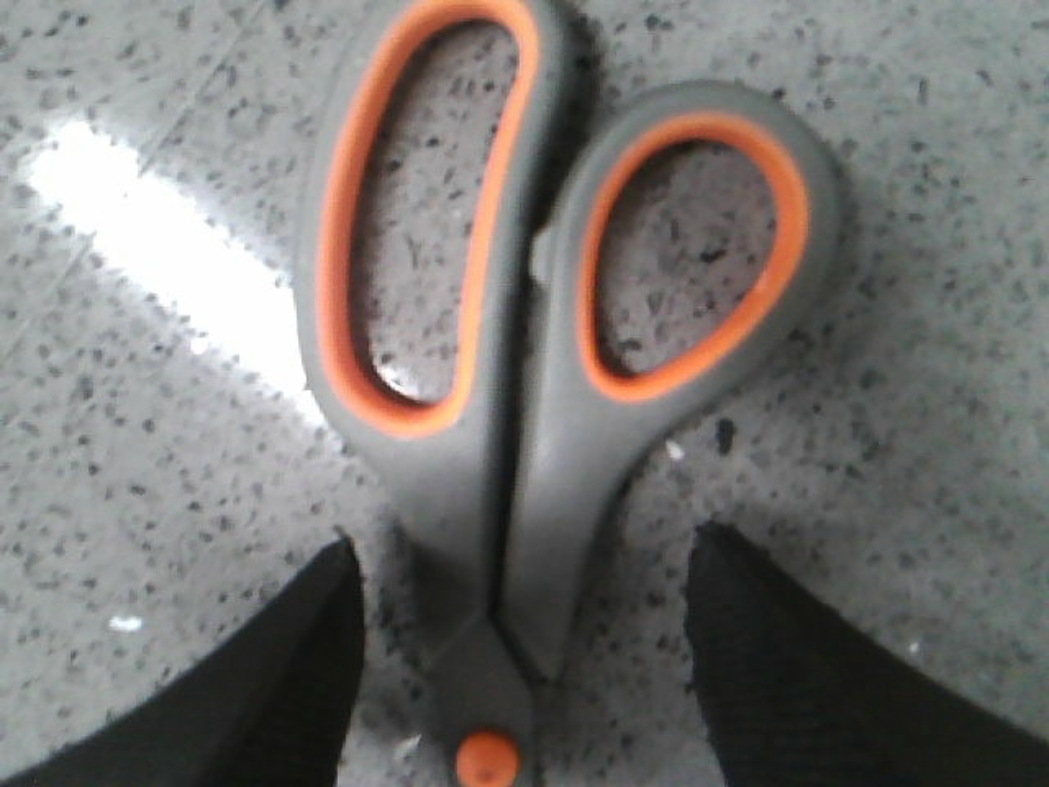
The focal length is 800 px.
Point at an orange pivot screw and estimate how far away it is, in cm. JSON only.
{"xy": [489, 763], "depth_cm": 12.8}
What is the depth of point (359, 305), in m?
0.13
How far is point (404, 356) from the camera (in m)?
0.13
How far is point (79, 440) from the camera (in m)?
0.13
